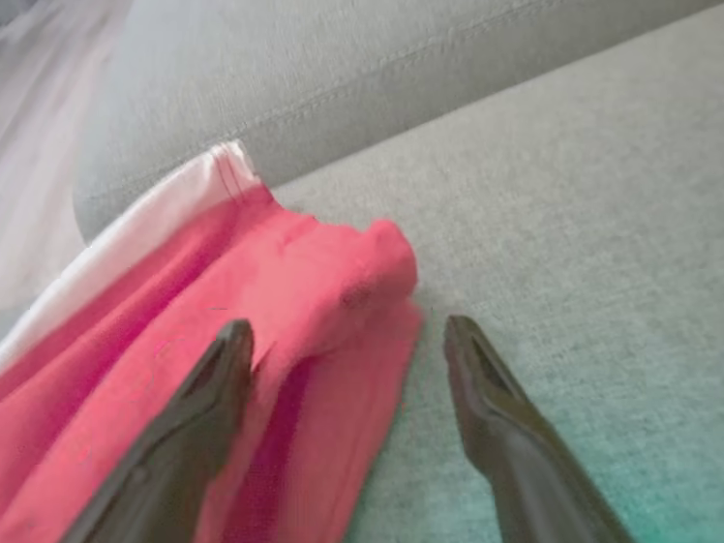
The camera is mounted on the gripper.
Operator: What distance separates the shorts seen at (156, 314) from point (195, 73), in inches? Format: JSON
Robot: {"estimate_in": 10.6}
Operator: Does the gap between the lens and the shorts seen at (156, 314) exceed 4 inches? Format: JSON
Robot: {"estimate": true}
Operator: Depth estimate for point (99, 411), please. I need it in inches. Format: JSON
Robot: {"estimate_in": 4.8}
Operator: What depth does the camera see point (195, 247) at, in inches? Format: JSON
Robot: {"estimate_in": 7.0}
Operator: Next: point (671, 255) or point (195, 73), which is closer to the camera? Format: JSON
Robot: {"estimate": "point (671, 255)"}
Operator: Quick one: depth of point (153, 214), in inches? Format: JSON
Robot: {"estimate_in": 6.9}
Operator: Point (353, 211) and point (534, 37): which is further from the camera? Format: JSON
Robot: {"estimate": "point (534, 37)"}
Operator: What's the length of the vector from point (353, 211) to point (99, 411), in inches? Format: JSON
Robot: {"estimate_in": 4.3}
